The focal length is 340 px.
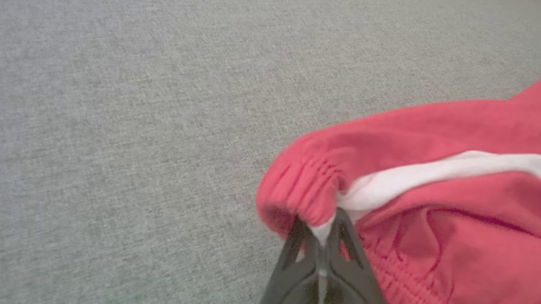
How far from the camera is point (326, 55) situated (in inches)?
9.03

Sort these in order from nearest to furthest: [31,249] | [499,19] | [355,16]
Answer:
[31,249] → [355,16] → [499,19]

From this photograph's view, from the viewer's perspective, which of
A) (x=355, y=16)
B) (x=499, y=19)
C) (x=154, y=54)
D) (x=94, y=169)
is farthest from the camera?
(x=499, y=19)

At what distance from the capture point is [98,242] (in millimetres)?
132

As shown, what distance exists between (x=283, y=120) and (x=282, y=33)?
0.082m

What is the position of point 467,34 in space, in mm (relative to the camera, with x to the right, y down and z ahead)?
(176, -107, 295)

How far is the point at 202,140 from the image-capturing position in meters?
0.169

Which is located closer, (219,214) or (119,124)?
(219,214)

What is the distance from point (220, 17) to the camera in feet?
0.789

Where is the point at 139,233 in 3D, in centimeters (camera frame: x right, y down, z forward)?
(-5.0, 3.2, 13.6)

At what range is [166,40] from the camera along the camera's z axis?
0.214 m

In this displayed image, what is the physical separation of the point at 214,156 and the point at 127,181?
0.037 m

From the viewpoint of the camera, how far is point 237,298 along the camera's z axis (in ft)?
0.411

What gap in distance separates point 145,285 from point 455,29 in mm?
313

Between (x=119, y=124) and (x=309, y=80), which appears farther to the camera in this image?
(x=309, y=80)

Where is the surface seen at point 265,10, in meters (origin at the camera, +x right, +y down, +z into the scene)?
(-0.002, -0.099, 0.255)

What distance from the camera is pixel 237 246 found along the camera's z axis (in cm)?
13.8

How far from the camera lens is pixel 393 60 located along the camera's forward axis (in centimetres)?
24.1

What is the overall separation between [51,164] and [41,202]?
1.8 centimetres

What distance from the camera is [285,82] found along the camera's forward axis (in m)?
0.205

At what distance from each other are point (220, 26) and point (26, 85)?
0.110 m

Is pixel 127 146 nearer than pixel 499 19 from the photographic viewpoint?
Yes

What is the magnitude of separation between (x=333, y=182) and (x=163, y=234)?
7.3 centimetres
